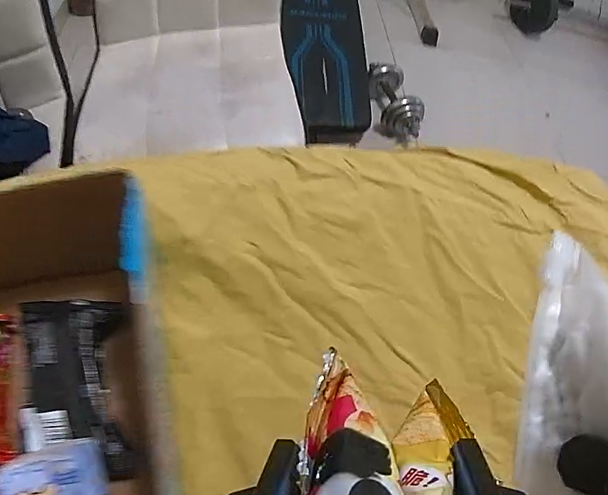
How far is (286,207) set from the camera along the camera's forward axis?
1.177 feet

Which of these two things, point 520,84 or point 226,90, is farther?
point 520,84

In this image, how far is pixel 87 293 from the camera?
0.996ft

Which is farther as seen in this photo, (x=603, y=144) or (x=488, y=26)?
(x=488, y=26)

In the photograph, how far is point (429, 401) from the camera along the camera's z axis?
11.9 cm

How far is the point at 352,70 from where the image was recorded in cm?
131.4

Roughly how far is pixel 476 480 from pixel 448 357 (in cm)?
25.0

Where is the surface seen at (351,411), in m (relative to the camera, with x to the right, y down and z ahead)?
(0.011, 0.040, 0.107)

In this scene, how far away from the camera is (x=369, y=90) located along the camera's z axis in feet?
4.26

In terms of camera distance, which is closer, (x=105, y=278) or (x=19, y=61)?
(x=105, y=278)

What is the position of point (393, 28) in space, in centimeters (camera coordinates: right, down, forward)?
(32.5, -89.9, 169.5)

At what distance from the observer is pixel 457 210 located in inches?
14.98

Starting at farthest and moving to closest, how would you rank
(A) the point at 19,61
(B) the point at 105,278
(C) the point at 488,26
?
(C) the point at 488,26
(A) the point at 19,61
(B) the point at 105,278

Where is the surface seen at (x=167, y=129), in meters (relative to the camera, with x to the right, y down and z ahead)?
(-0.241, -0.213, 0.774)

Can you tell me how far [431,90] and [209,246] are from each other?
4.668ft

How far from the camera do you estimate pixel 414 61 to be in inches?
63.29

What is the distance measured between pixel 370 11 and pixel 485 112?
65.4cm

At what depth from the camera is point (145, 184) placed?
0.35m

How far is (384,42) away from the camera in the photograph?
163.9 cm

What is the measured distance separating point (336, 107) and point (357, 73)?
15.1 cm

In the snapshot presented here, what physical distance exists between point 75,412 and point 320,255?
205 millimetres

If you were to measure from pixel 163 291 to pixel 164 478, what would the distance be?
16.2 centimetres

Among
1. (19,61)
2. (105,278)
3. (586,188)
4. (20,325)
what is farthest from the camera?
(19,61)
